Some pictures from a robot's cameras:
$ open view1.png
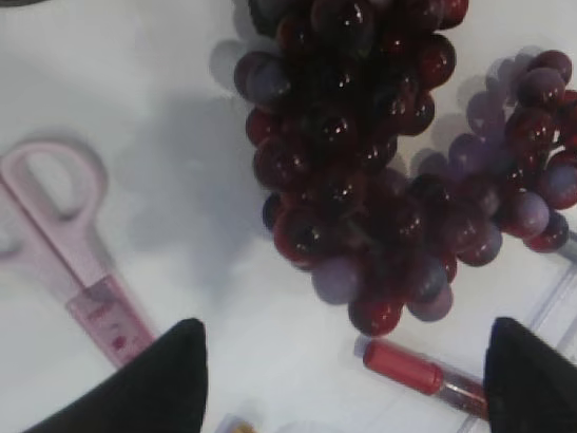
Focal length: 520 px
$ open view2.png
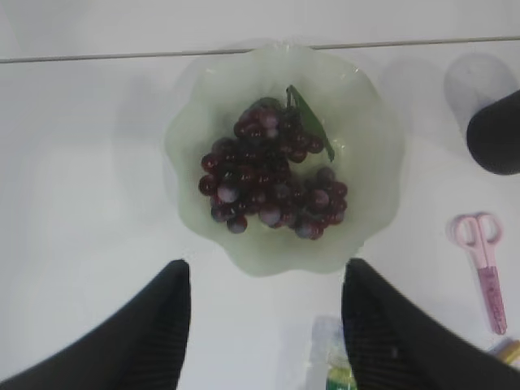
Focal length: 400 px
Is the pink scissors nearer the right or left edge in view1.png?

Left

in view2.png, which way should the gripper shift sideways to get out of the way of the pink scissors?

Left

